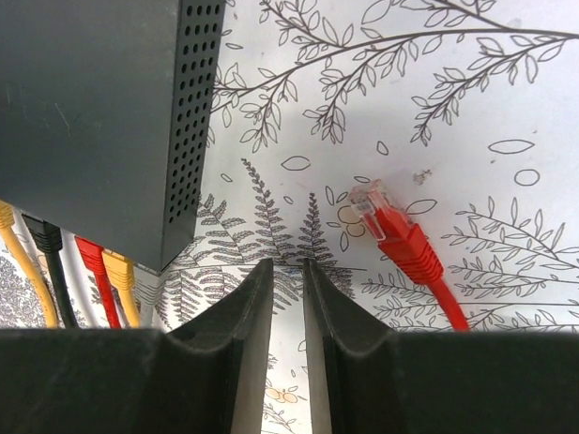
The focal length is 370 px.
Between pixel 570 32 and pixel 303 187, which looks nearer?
pixel 570 32

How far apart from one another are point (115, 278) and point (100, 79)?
93 mm

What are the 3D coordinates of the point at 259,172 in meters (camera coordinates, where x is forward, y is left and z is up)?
(0.136, 0.011, 0.016)

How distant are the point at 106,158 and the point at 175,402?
10.8 cm

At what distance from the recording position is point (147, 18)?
0.098 meters

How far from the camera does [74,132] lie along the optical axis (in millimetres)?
123

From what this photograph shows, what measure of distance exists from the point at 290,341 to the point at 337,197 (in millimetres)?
83

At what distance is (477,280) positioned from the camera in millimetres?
130

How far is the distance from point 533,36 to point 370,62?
0.041m

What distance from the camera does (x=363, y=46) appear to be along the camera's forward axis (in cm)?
10.5

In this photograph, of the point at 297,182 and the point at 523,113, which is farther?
the point at 297,182

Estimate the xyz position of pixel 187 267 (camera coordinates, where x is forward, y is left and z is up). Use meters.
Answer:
(0.174, 0.048, -0.024)

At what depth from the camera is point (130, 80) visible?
0.108 metres

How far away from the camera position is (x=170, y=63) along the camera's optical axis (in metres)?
0.102

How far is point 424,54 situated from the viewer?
0.102m

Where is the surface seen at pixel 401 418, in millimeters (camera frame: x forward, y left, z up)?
(30, -9, -17)

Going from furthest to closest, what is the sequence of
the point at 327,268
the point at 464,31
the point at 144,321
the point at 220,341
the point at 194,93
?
the point at 144,321, the point at 327,268, the point at 194,93, the point at 464,31, the point at 220,341

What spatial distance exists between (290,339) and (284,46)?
0.128 meters

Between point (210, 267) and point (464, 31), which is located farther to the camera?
point (210, 267)

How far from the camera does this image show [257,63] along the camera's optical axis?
0.117m

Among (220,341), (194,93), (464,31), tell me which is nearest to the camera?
(220,341)

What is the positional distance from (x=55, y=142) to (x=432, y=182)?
0.129 metres

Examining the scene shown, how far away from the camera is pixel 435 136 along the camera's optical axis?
0.111 m
